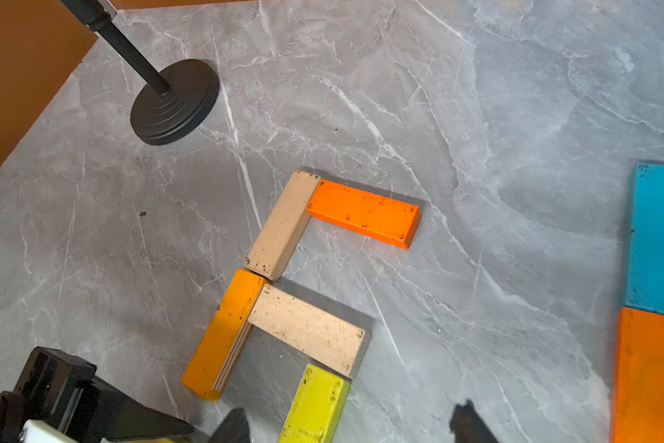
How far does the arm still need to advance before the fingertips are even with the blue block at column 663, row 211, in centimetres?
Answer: 14.3
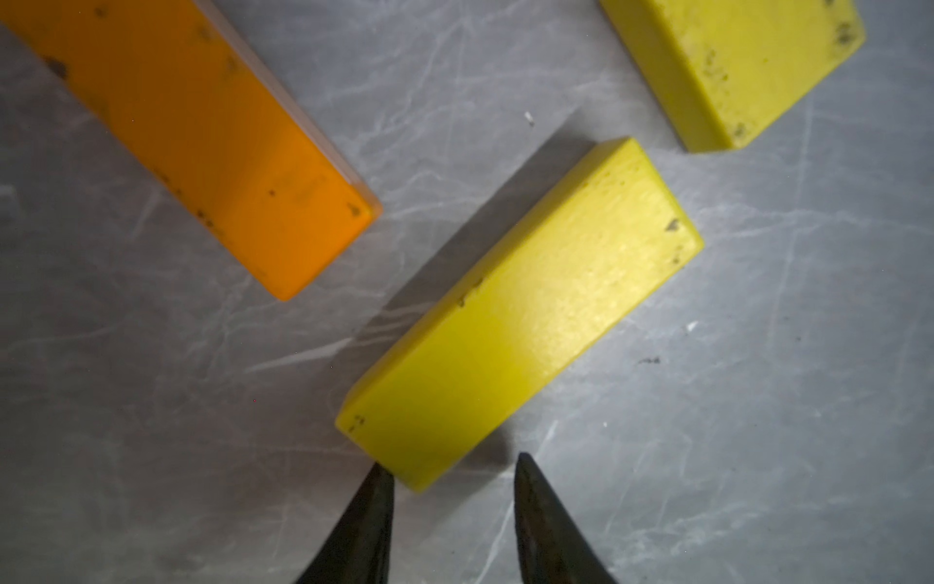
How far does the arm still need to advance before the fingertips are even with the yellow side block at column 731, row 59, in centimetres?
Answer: 1.1
